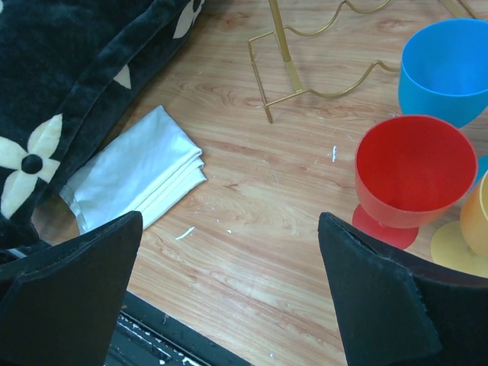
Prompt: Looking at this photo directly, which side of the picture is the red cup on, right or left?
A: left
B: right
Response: B: right

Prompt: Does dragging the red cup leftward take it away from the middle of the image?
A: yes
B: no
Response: B: no

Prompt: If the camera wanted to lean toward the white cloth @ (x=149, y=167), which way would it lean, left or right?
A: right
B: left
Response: B: left

